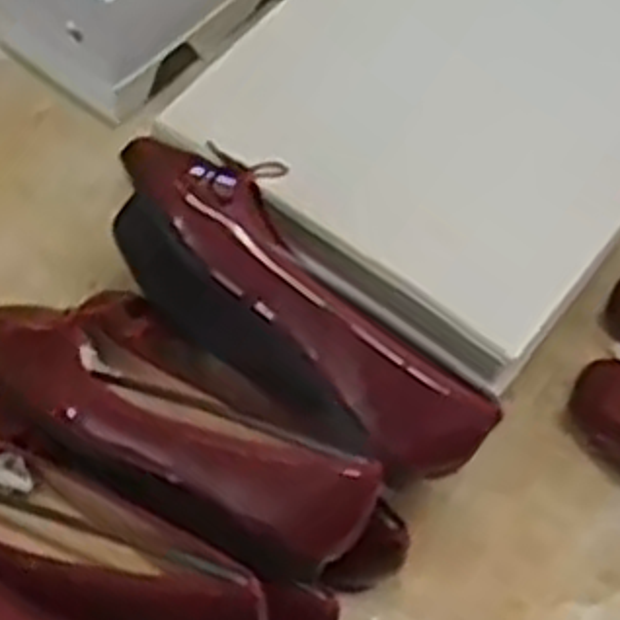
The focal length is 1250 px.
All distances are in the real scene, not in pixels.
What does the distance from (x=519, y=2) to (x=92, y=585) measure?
598mm

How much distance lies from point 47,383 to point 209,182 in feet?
0.466

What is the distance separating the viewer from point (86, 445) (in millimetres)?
671

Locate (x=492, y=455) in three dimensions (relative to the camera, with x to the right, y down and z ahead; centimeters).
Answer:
(10.9, 8.7, 76.5)

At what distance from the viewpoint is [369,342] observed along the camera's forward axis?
26.15 inches

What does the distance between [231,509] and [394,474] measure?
0.293 ft

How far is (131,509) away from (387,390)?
0.485ft

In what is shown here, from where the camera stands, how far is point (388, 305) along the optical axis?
28.96 inches

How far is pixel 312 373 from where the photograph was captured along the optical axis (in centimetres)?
67.5

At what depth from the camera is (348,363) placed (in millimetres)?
668

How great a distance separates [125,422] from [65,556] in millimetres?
80

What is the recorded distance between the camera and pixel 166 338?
2.440ft

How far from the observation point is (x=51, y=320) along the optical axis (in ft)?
2.279

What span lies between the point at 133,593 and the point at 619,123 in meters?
0.678

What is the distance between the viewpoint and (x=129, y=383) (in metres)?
0.703

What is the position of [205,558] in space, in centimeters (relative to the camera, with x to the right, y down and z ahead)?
(-5.3, 12.4, 62.7)

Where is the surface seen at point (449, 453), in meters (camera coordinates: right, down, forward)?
(0.073, 0.075, 0.668)

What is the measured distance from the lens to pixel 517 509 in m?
0.749
